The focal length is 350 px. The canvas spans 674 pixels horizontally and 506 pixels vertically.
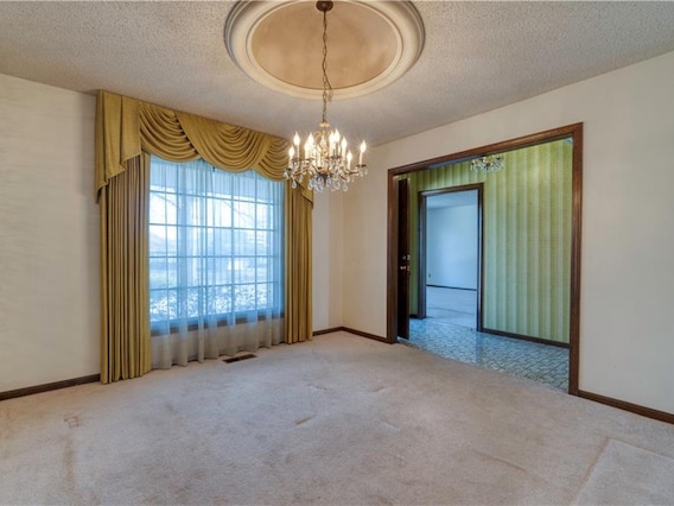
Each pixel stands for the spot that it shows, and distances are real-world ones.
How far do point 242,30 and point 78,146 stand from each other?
6.76ft

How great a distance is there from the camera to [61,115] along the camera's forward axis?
120 inches

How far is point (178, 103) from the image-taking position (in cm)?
341

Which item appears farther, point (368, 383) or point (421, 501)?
point (368, 383)

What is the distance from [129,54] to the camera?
253 centimetres

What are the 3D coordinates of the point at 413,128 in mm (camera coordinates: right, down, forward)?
(901, -1472, 4218)

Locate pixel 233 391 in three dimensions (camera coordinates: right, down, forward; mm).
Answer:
(-915, 1213, 3039)

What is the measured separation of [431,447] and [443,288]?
9961 mm

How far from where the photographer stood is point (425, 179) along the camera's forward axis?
6.21 m

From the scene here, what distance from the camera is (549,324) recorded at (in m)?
4.80

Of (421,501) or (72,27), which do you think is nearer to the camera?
(421,501)

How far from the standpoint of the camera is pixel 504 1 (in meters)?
2.09

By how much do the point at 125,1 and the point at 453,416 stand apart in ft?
11.4

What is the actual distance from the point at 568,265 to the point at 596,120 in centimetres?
222

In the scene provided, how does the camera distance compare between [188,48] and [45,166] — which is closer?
[188,48]

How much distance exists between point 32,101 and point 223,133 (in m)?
1.67

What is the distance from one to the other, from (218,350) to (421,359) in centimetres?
233

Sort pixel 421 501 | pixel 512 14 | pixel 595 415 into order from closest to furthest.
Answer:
pixel 421 501, pixel 512 14, pixel 595 415

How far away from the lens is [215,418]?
8.34 feet

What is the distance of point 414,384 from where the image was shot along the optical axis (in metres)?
3.28

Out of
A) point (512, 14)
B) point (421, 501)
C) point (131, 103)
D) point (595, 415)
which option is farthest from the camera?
point (131, 103)

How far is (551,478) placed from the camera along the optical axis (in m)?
1.96

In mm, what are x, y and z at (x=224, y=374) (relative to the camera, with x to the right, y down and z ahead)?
(-1118, 1208, 3434)
